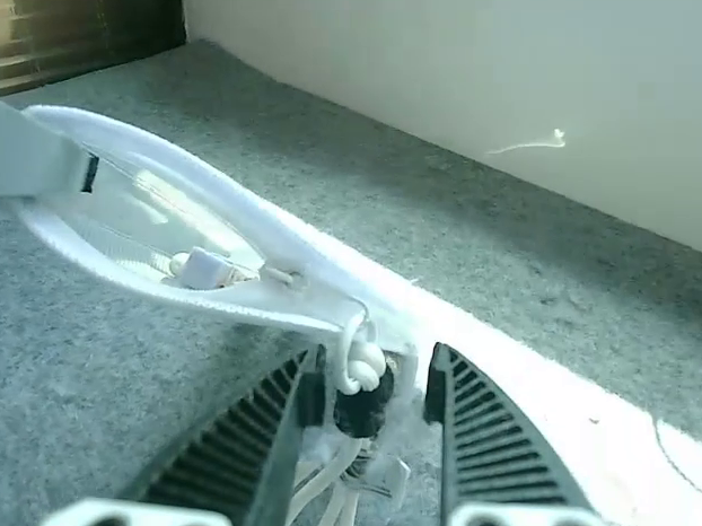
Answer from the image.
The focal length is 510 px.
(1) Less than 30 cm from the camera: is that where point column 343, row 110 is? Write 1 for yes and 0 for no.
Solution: 0
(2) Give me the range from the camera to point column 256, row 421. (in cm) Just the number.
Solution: 10
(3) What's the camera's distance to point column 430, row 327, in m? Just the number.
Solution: 0.34
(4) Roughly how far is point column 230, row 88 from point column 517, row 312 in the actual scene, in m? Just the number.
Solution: 0.43
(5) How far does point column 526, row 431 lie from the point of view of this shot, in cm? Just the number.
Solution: 10
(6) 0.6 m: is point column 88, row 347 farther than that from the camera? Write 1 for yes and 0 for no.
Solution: 0
